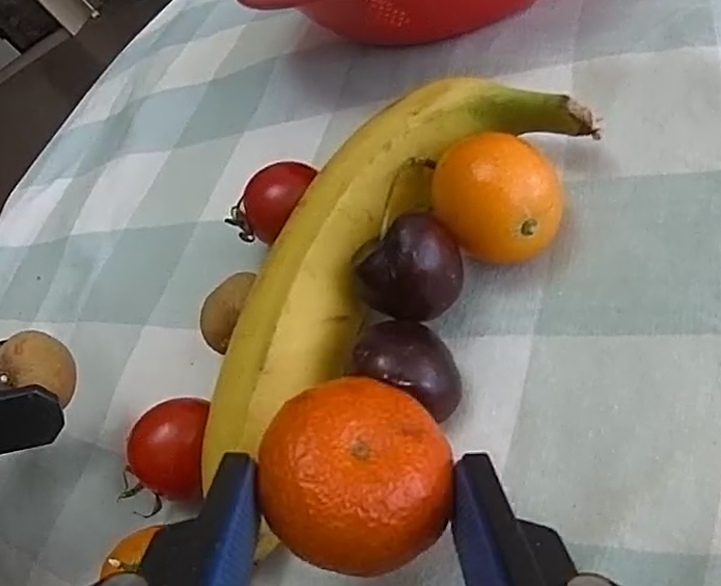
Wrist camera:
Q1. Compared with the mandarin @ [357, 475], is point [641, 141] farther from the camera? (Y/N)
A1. Y

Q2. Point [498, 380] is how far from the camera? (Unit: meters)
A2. about 0.163 m

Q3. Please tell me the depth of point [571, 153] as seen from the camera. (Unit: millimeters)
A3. about 191 mm

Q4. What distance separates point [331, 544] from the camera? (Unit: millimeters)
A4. about 107 mm

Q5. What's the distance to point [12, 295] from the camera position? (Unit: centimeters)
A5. about 34.1 cm

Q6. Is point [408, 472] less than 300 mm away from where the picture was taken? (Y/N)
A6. Y

